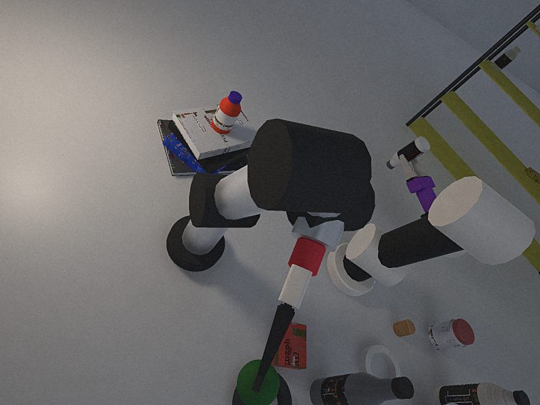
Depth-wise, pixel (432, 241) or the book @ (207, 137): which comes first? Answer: Pixel (432, 241).
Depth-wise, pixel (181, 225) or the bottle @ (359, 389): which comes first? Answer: The bottle @ (359, 389).
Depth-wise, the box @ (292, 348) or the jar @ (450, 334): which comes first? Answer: The box.
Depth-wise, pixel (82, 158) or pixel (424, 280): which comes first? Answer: Pixel (82, 158).
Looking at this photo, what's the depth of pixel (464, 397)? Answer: 0.724m.
